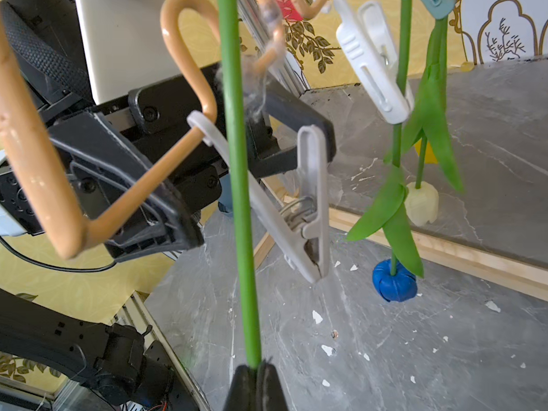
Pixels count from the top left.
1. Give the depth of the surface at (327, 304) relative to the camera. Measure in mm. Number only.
447
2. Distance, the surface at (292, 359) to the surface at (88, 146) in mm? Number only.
390
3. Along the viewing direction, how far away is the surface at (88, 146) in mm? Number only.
117
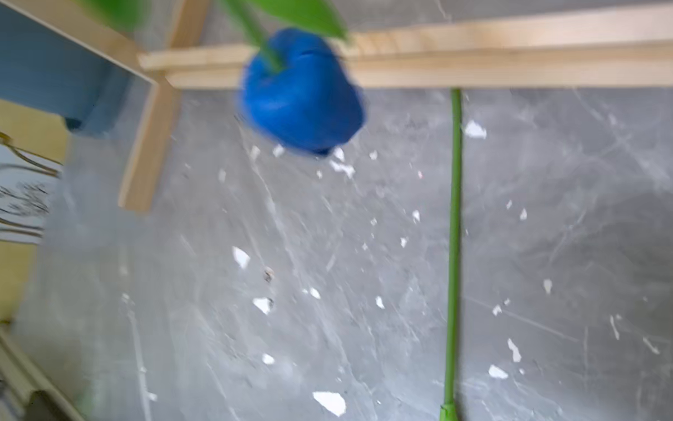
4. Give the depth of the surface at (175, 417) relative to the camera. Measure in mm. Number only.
328
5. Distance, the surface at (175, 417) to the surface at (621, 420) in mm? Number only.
327
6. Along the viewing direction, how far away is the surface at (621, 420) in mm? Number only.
142
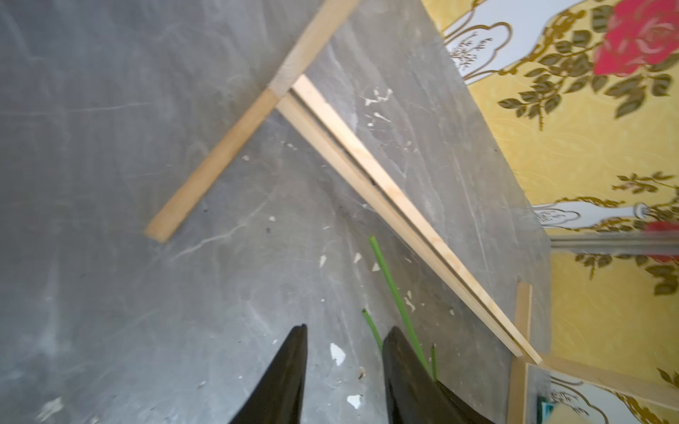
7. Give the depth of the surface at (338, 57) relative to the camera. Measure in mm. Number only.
266
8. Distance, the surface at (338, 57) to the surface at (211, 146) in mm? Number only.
174
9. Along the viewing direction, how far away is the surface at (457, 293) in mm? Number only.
342
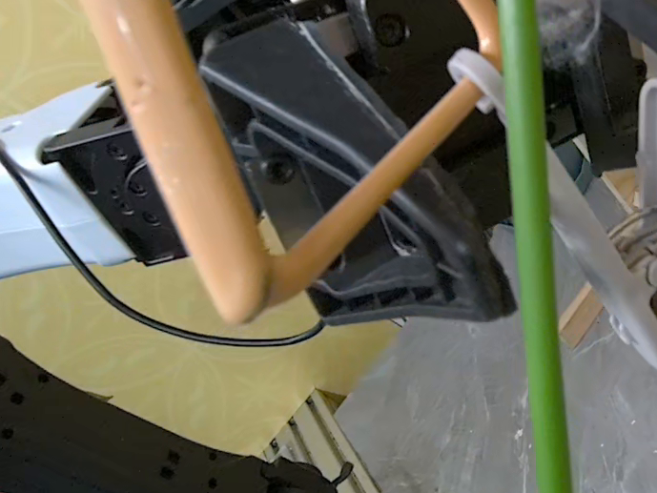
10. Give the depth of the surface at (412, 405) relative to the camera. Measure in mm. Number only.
675
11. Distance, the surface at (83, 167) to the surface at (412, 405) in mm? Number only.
460
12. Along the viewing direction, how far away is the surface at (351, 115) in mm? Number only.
130
